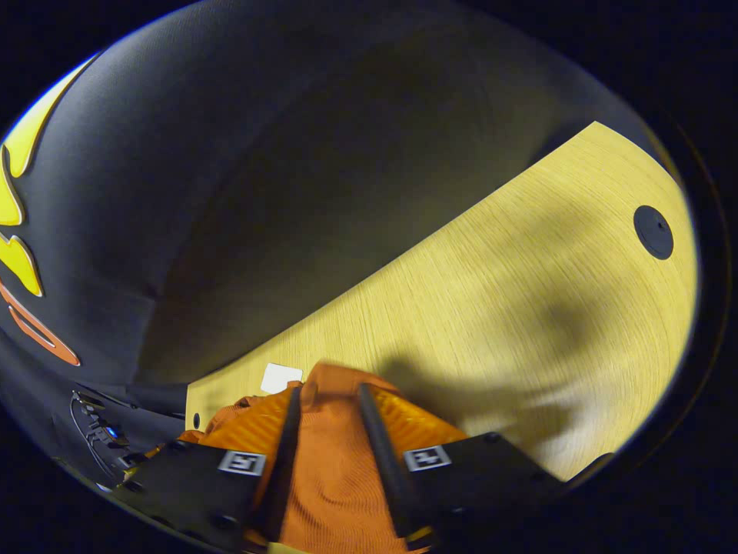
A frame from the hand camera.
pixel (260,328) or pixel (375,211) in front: pixel (375,211)
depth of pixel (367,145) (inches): 5
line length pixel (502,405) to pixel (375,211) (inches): 7
